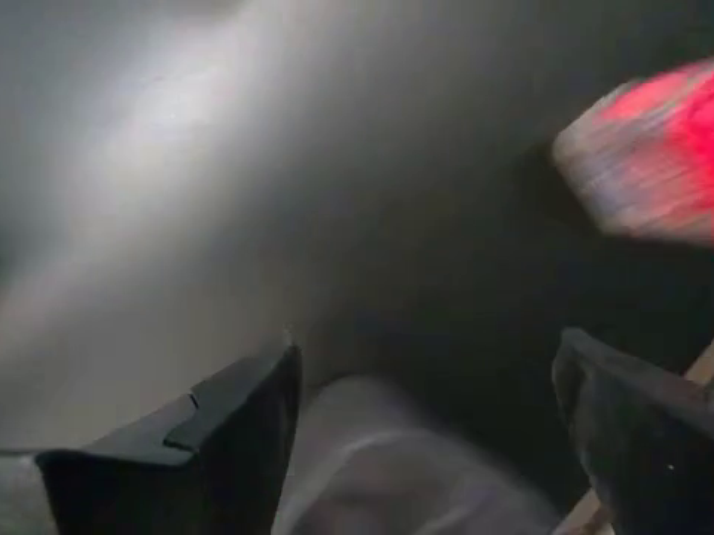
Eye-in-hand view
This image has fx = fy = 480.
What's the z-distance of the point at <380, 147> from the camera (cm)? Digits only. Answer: 23.2
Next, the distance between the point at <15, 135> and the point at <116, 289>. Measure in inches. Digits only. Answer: 3.0
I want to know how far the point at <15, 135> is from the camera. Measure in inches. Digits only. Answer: 8.2
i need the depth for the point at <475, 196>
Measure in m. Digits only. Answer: 0.244
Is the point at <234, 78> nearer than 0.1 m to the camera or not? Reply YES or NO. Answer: NO
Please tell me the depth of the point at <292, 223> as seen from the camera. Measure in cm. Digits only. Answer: 23.3
